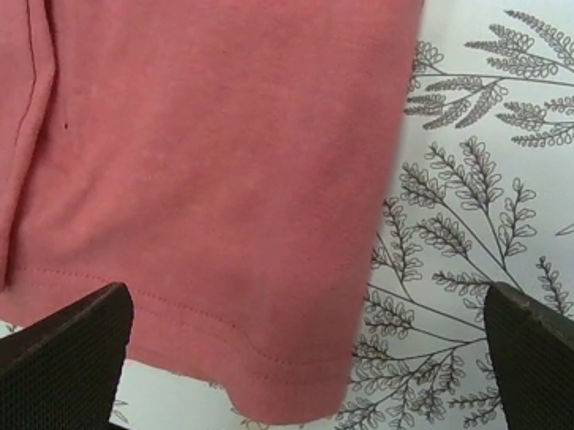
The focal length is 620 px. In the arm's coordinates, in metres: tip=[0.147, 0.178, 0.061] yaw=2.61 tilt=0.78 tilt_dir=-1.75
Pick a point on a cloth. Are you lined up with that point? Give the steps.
Cloth: at (147, 33)
Where the gripper would land, going straight down: (351, 264)
Gap right in the image ≈ -0.073 m
Gap up in the image ≈ 0.072 m
Image right, in the arm's axes = (cos(yaw), sin(yaw)) = (cos(2.61), sin(2.61)) = (-0.862, 0.507)
Image up, in the arm's axes = (-sin(yaw), cos(yaw)) = (-0.507, -0.862)
Move = gap right × image right + gap up × image up = -0.073 × (-0.862, 0.507) + 0.072 × (-0.507, -0.862) = (0.026, -0.099) m
Goal = tip + move = (0.147, 0.178) + (0.026, -0.099) = (0.173, 0.079) m
Distance to move = √(0.026² + (-0.099)²) = 0.102 m
Lined up (within 0.02 m)? 0.102 ≥ 0.02, so no
